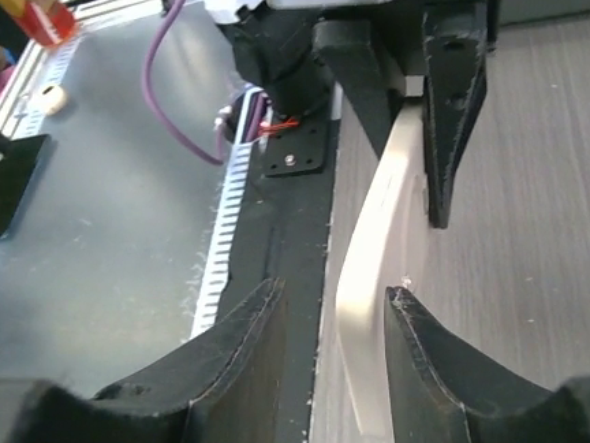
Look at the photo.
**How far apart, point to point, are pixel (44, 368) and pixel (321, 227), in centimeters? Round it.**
31 cm

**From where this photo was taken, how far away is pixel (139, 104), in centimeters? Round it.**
73 cm

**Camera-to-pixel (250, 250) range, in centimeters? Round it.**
53 cm

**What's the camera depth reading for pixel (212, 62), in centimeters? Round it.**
72 cm

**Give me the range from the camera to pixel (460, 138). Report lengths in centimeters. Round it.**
24 cm

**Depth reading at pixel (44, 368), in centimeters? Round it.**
55 cm

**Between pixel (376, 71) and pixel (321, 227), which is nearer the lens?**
pixel (376, 71)

